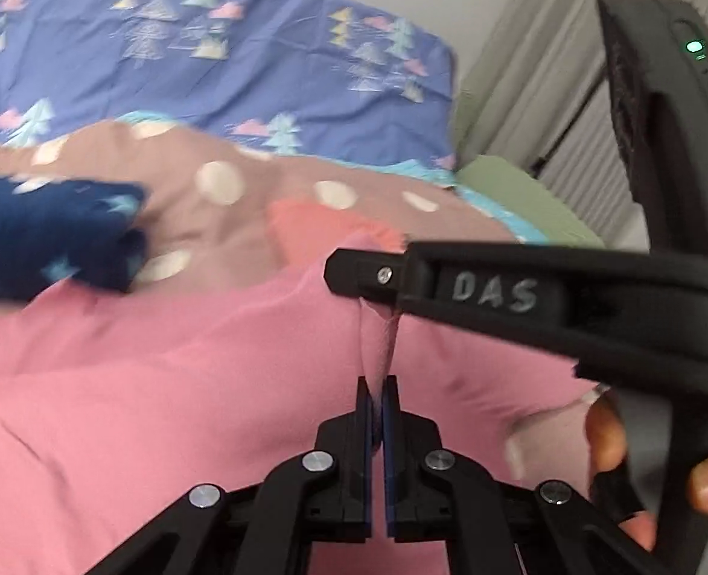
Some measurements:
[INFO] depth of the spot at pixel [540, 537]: 2.2 inches
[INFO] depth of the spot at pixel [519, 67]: 46.1 inches
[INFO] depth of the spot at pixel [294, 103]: 33.2 inches
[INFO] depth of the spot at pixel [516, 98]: 47.4 inches
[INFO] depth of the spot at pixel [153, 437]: 7.2 inches
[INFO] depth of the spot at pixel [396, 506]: 2.7 inches
